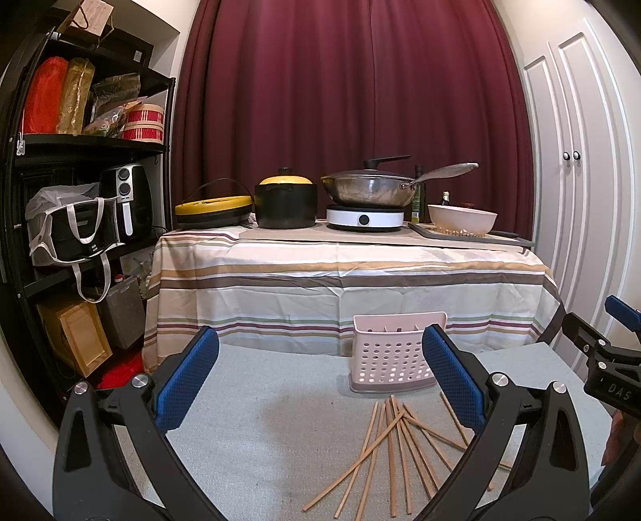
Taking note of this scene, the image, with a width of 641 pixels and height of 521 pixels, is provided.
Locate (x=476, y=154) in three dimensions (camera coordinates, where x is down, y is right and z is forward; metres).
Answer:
(-0.495, 0.734, 0.921)

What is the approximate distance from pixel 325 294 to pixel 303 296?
0.196 feet

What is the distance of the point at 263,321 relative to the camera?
66.9cm

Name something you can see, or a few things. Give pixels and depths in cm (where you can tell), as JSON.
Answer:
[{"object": "pink perforated utensil holder", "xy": [395, 353], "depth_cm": 40.3}, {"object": "white bowl", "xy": [460, 219], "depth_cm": 61.5}, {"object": "striped cloth", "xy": [344, 276], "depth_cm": 60.1}, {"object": "black shelf rack", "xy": [87, 144]}, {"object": "yellow-lidded black pot", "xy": [285, 204], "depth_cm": 76.1}, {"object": "white hob", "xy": [364, 218], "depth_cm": 67.9}]

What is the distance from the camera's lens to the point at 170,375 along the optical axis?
7.1 cm

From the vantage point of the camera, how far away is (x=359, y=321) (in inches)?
17.80

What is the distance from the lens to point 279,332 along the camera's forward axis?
2.197ft

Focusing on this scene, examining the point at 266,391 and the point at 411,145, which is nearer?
the point at 266,391

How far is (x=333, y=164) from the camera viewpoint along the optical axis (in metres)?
1.048

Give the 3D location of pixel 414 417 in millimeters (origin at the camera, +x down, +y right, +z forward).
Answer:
(281, 165, 352)

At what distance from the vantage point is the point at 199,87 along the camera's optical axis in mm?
912

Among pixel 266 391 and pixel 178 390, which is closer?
pixel 178 390

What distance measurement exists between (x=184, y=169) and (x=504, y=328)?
1.445 m

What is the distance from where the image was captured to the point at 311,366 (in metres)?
0.509

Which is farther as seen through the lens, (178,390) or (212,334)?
(212,334)

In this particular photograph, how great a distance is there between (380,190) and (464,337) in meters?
0.484

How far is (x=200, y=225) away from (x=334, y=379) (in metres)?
0.622

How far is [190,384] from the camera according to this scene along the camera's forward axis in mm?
79
